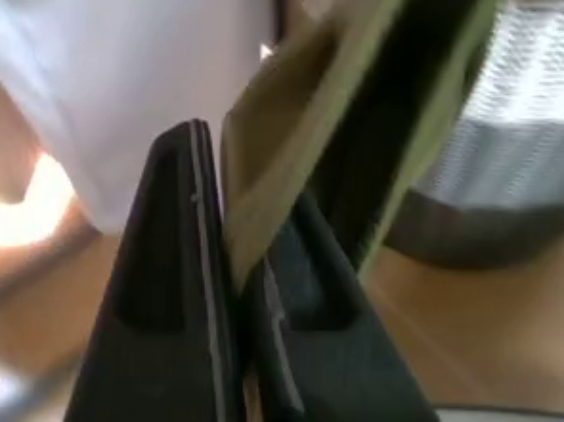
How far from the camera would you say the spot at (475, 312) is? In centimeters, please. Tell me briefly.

The distance from the camera to the spot at (475, 312) is 84.0 cm.

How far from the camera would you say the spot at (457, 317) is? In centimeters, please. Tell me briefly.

The distance from the camera to the spot at (457, 317) is 83.4 cm.

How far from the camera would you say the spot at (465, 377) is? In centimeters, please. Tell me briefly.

The distance from the camera to the spot at (465, 377) is 80.0 cm.

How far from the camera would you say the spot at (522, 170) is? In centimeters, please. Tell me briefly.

The distance from the camera to the spot at (522, 170) is 70.6 cm.

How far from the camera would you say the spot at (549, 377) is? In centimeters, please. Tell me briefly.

The distance from the camera to the spot at (549, 377) is 80.7 cm.

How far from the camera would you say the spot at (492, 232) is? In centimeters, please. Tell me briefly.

The distance from the camera to the spot at (492, 232) is 80.2 cm.

